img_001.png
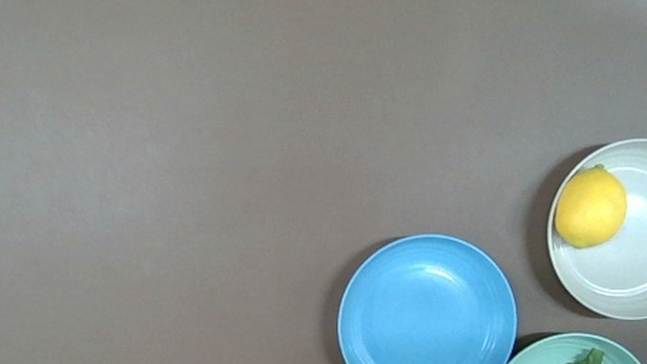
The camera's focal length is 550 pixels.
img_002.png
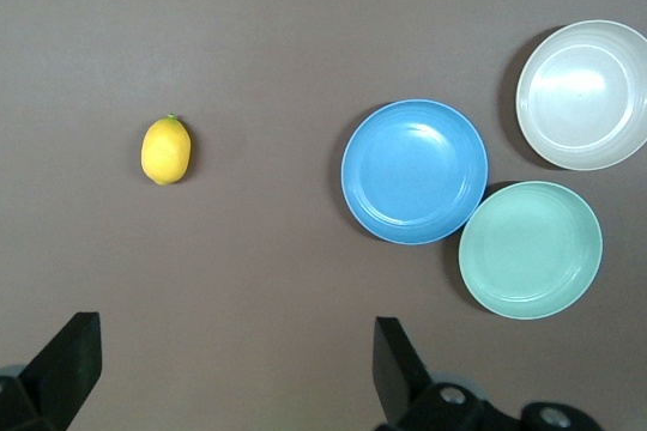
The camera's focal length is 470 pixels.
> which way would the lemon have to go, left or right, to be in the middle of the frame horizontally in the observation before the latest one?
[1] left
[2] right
[1] left
